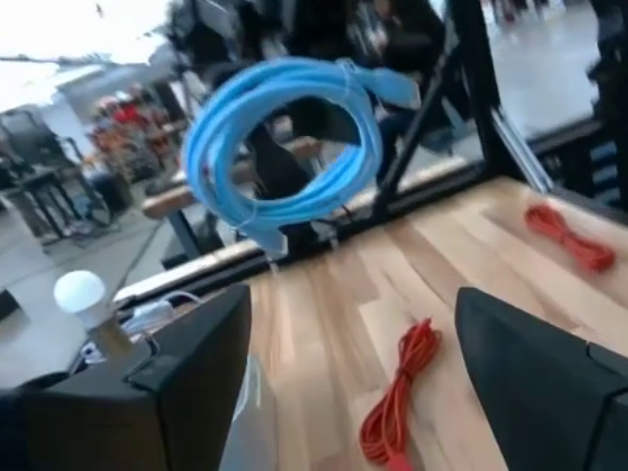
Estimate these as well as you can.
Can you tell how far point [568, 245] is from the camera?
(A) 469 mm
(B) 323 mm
A

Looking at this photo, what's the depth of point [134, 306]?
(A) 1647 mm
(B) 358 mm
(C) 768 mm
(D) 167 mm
C

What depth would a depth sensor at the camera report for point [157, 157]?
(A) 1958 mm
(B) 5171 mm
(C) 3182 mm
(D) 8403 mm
B

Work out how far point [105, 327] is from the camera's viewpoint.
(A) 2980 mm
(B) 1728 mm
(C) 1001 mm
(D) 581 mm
D

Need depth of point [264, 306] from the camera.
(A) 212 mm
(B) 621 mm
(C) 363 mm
B

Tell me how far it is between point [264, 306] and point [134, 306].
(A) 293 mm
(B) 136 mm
A

